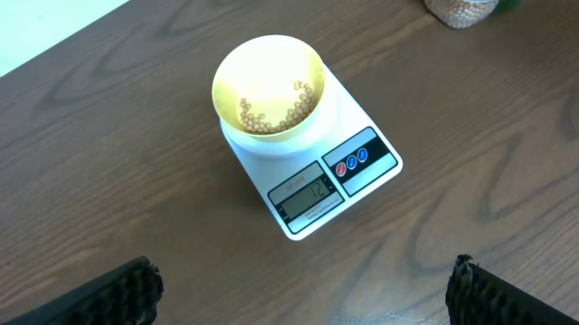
claw tip to the scale at 314,172 distance - 10 inches
jaw tips to the display at 314,193 forward along the gripper's axis - 9 inches
